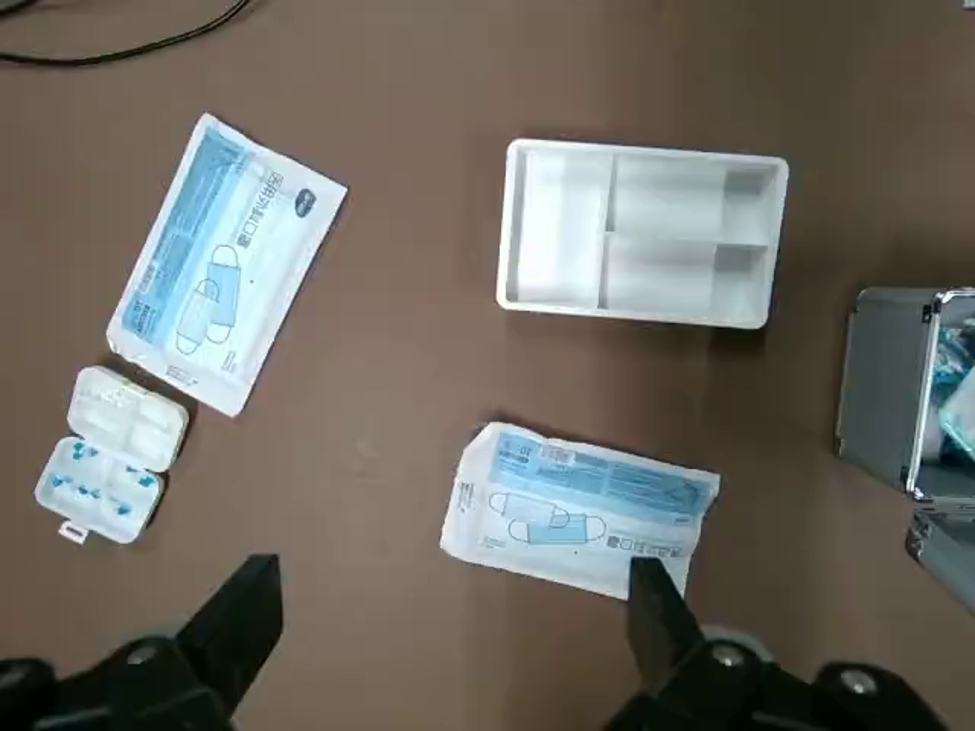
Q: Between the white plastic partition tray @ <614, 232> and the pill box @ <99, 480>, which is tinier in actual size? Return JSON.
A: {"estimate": "pill box"}
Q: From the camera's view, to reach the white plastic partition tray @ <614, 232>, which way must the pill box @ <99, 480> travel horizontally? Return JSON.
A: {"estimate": "right"}
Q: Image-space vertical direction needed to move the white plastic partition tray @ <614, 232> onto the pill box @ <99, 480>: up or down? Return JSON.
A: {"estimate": "down"}
